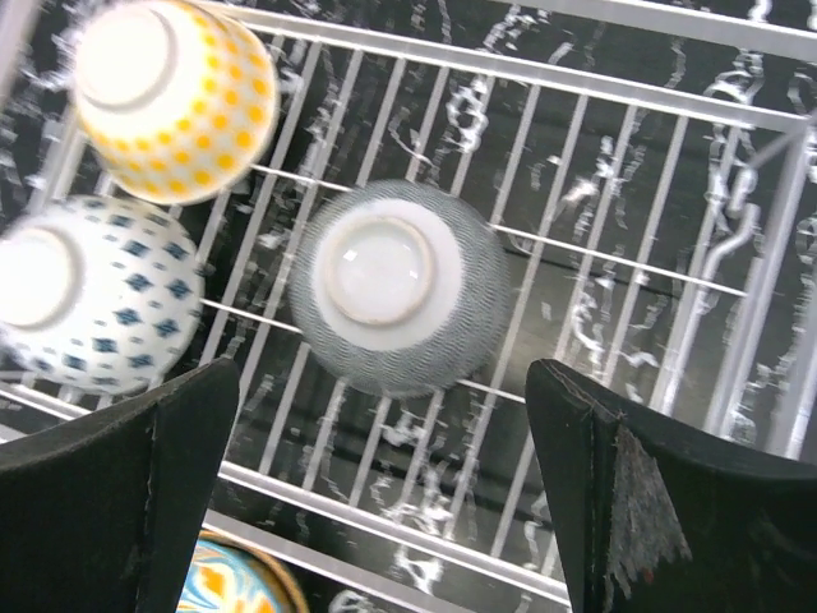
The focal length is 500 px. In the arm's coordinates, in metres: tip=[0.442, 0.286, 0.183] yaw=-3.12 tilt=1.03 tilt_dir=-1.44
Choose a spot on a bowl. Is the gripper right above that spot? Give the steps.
Bowl: at (401, 280)
Where the gripper would land: (419, 373)
Offset right in the image ≈ -0.004 m
Offset up in the image ≈ 0.039 m
Image right, in the arm's axes = (cos(yaw), sin(yaw)) = (cos(-3.12), sin(-3.12)) = (-1.000, -0.022)
Image up, in the arm's axes = (-sin(yaw), cos(yaw)) = (0.022, -1.000)
Move = offset right * image right + offset up * image up = -0.004 * (-1.000, -0.022) + 0.039 * (0.022, -1.000) = (0.005, -0.039) m
Target = tip + move = (0.442, 0.286) + (0.005, -0.039) = (0.447, 0.247) m
Distance to move = sqrt(0.005^2 + (-0.039)^2) = 0.039 m
Lined up (within 0.02 m)? 0.039 >= 0.02, so no
